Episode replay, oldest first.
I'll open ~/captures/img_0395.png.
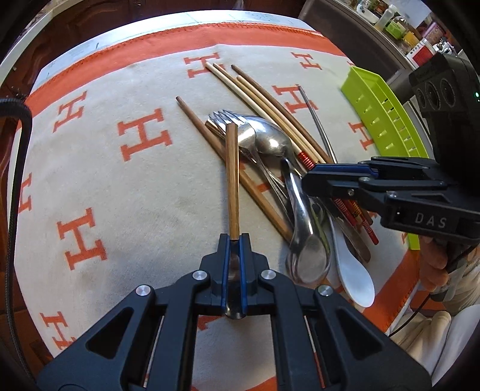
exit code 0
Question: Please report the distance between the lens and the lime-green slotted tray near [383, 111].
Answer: About 162 mm.

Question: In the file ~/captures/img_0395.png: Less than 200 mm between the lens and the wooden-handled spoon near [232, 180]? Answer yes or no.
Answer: yes

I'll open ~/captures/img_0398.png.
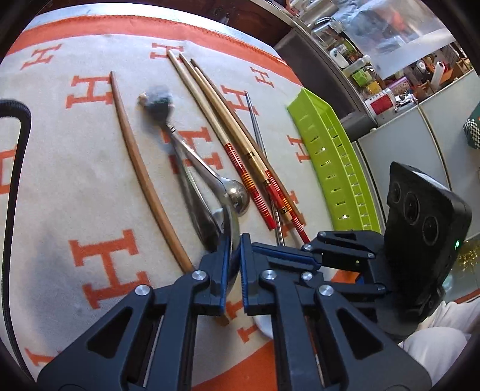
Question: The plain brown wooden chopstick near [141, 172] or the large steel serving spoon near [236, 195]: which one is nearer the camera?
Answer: Going with the plain brown wooden chopstick.

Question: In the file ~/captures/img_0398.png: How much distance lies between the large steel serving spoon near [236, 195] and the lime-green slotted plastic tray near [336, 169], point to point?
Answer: It's about 155 mm.

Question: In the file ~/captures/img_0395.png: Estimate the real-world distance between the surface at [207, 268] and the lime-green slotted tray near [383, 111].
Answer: The distance is about 257 mm.

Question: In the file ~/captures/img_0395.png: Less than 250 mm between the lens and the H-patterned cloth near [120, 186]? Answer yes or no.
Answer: yes

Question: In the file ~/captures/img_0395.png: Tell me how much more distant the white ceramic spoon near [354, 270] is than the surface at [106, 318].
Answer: 85 mm farther.

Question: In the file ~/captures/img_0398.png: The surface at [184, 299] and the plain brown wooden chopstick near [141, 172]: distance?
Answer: approx 84 mm

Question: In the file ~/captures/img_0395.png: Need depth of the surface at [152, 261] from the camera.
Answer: The depth is 115 mm.

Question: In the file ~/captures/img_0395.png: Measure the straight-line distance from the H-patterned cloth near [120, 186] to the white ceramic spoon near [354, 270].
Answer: I get 208 mm.

